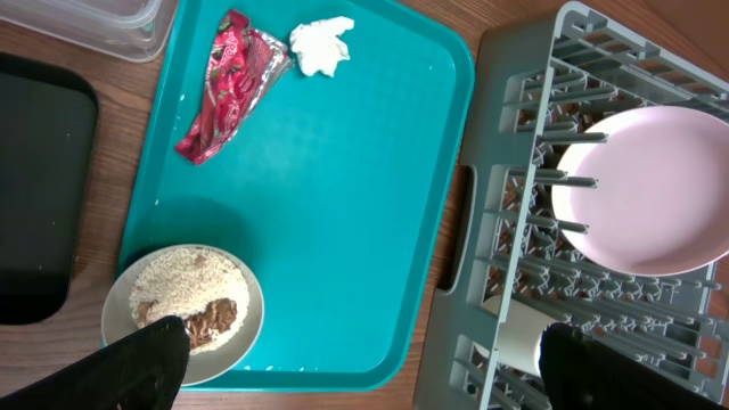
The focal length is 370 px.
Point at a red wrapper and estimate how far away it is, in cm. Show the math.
Location: (248, 62)
Endpoints: (178, 152), (264, 31)
Apparent span = sqrt((264 - 178)^2 + (152 - 31)^2) = 148 px
Real span: about 12.8 cm
Depth = focal length * real span / apparent span = 370 * 12.8 / 148 = 32.0 cm
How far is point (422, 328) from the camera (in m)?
0.453
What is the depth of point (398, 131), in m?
0.409
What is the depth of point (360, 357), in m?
0.422
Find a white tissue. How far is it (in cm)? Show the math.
Location: (320, 49)
Endpoints: (291, 47), (346, 47)
Apparent span = 346 - 291 = 55 px
Real span: about 5.0 cm
Depth = focal length * real span / apparent span = 370 * 5.0 / 55 = 33.6 cm
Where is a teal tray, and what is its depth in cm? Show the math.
Location: (314, 198)
Endpoints: (142, 161), (437, 229)
Apparent span = sqrt((437 - 142)^2 + (229 - 161)^2) = 303 px
Real span: about 30.2 cm
Depth = focal length * real span / apparent span = 370 * 30.2 / 303 = 36.9 cm
